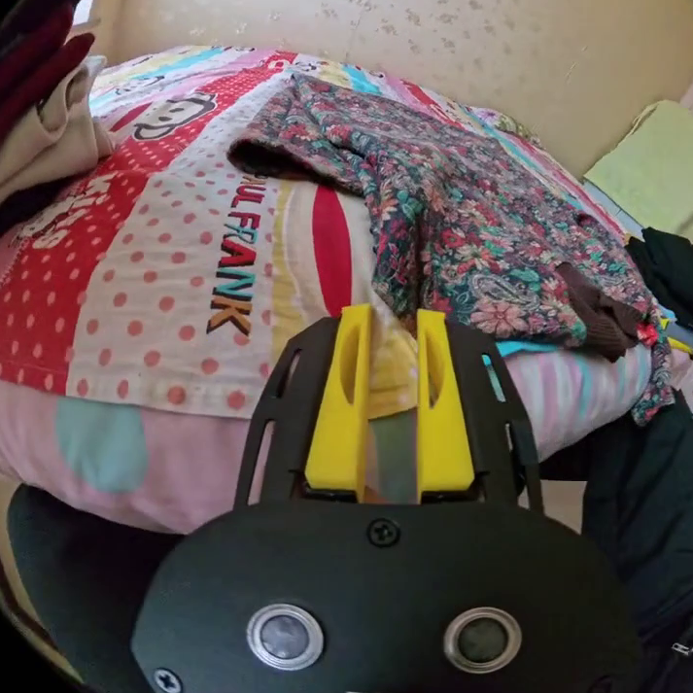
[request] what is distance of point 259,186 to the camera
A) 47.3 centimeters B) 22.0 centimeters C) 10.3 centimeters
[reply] B
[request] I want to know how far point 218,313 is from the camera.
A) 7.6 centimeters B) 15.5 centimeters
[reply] B
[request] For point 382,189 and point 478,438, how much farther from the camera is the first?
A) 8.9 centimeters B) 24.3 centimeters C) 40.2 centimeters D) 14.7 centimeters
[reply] D
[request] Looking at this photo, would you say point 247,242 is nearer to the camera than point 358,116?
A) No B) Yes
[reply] B
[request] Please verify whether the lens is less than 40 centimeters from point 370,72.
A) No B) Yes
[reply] A
